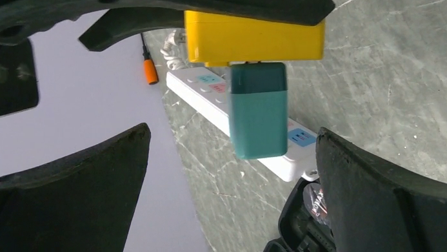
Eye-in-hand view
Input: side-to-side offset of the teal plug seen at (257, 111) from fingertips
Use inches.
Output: Estimate: 0.5 inches right.
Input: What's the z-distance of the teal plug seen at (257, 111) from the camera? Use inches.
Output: Around 5.0 inches.
